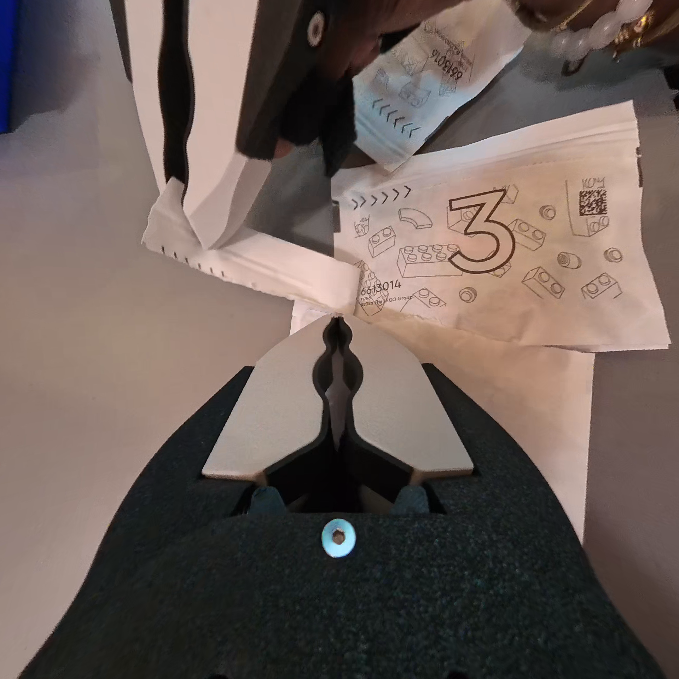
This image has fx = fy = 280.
Camera distance of the printed paper bag at x=514, y=264, in centimeters? No need to be exact. Write numbers in words. Fifteen centimetres
Which lies at a shorter distance from the camera: point x=90, y=480 or point x=162, y=85? Point x=162, y=85
Going by depth from the camera, is point x=629, y=586 the nearer one relative to point x=423, y=375? No
Depth-wise, which is further back, point x=579, y=42 or point x=304, y=64? Point x=579, y=42
Estimate how far from the lens point x=341, y=175 is. Answer in centimeters. No need to be exact. Write numbers in words. Sixteen centimetres
Judging from the image, how far is point x=629, y=586 from the printed paper bag at x=514, y=264, in centimeters? No need to be exact. Write numbers in words. Fifteen centimetres
